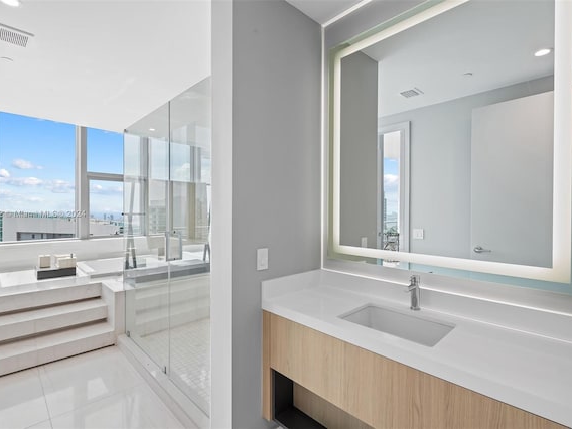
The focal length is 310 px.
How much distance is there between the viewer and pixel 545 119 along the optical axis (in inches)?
48.7

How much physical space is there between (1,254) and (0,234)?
0.38m

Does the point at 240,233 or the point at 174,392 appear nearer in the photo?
the point at 240,233

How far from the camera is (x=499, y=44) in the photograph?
138cm

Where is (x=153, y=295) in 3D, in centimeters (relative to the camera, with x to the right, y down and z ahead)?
(-113, 69, 263)

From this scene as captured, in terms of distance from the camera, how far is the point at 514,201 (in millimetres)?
1326

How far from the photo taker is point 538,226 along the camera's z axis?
125 centimetres

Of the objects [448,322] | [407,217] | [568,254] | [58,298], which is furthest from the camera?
[58,298]

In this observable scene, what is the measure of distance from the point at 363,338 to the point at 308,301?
466 mm

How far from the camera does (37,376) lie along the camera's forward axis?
255 cm

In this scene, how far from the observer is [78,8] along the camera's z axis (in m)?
1.70

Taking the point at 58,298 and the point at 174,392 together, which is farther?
the point at 58,298

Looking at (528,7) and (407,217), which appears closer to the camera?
(528,7)

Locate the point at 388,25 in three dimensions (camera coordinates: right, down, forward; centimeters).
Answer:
(54, -100, 167)

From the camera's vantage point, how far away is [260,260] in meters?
1.65

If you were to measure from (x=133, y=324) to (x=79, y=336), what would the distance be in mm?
547

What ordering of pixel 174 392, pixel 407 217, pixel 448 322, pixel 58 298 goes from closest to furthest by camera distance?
1. pixel 448 322
2. pixel 407 217
3. pixel 174 392
4. pixel 58 298

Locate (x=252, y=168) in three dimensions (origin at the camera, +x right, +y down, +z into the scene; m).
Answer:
(-0.17, -0.23, 1.60)

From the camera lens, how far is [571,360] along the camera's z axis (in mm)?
1074

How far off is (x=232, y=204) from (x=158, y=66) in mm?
1504

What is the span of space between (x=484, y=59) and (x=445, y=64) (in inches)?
7.4

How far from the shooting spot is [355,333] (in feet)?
4.11

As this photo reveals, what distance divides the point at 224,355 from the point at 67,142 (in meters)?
5.40
